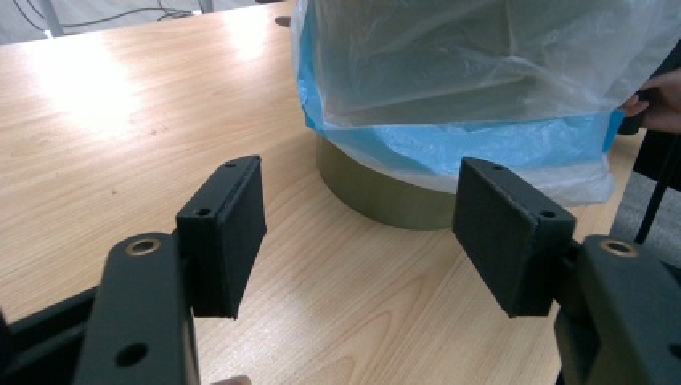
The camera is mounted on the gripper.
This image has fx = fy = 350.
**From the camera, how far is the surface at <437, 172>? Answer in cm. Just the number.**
21.2

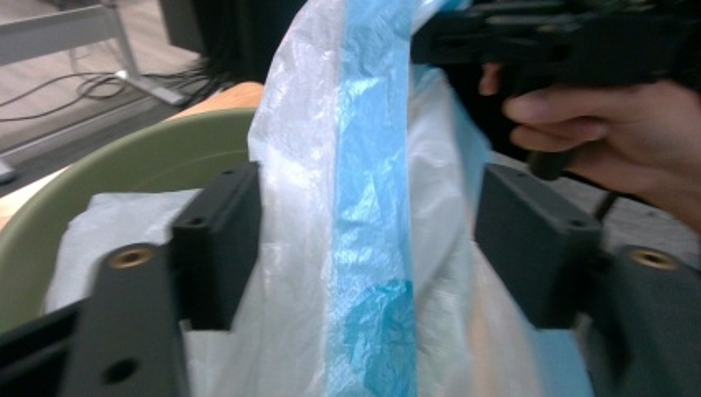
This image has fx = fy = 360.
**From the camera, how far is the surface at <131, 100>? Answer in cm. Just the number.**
180.1

